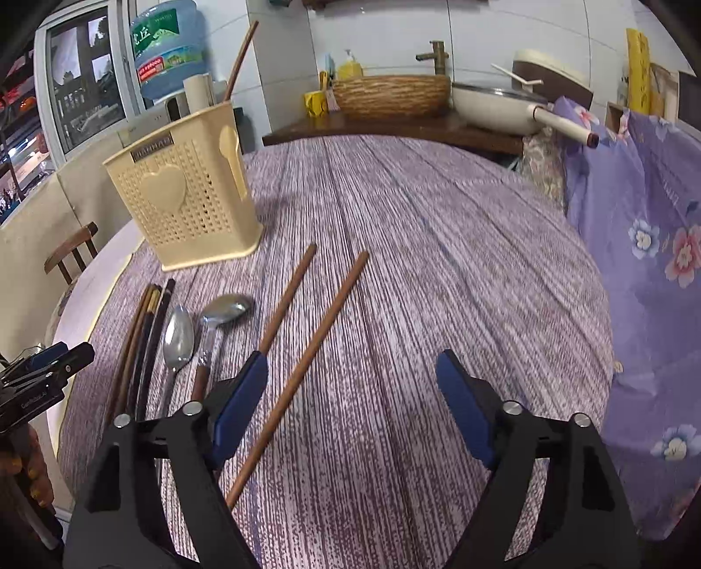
For this photo, is the spot at (157, 194) or the spot at (438, 199) closer to the camera? The spot at (157, 194).
For this photo, is the spot at (339, 71) or the spot at (387, 503) closer to the camera? The spot at (387, 503).
For this photo, is the spot at (386, 186) or the spot at (554, 246) closer to the camera? The spot at (554, 246).
I'd like to know the distance between the spot at (339, 71) and the spot at (554, 246). Approx. 1.054 m.
depth of the spot at (133, 297) Approx. 0.241 m.
What is the Euclidean distance between the spot at (157, 194) and the spot at (133, 297)? Approx. 0.131 m.
